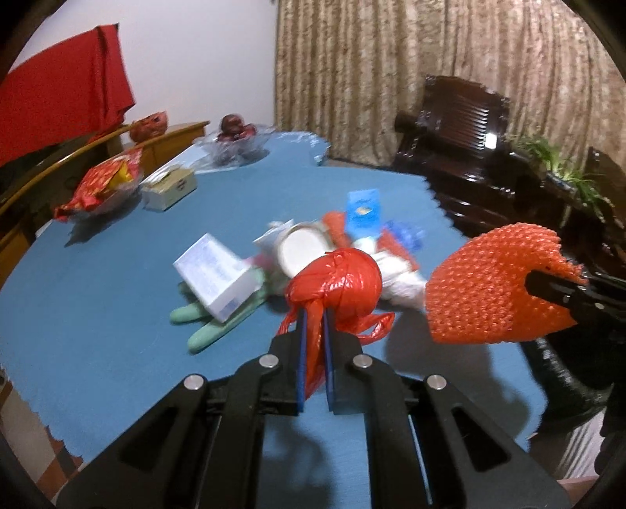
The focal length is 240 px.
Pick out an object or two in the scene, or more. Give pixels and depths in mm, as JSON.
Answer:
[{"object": "white carton", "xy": [217, 274], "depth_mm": 226}, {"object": "pale green glove", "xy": [207, 333], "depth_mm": 216}]

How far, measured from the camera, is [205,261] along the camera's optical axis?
24.3 cm

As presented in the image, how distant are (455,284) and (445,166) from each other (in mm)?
1379

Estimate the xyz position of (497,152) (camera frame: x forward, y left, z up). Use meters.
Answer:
(1.161, -1.220, 0.700)

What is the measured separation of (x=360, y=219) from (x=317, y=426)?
25.1 cm

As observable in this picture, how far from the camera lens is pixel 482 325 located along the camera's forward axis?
0.471 ft

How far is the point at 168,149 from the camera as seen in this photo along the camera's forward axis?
1105mm

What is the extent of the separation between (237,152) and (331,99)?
1852mm

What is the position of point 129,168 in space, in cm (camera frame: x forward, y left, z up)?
(48.7, 51.7, 24.7)

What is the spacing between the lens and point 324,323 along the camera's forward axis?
0.359 feet

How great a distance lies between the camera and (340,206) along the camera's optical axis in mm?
445

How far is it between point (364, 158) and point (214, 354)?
91.57 inches

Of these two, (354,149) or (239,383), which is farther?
(354,149)

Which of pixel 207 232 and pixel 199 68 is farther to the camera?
pixel 199 68

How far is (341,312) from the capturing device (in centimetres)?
12.4

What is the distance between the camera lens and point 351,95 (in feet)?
6.153

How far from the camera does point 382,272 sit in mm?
239
